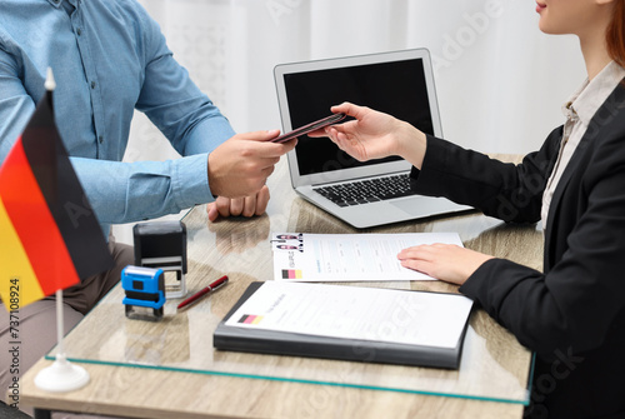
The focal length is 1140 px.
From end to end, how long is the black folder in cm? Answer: The object referred to as the black folder is roughly 29 centimetres long.
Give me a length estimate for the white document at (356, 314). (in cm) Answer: Based on the photo, the length of the white document at (356, 314) is estimated at 29 centimetres.
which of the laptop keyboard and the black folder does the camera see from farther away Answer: Between the laptop keyboard and the black folder, the object deeper in the scene is the laptop keyboard.
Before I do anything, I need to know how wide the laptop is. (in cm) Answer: To fit around the laptop, the fingers should spread 28 centimetres.
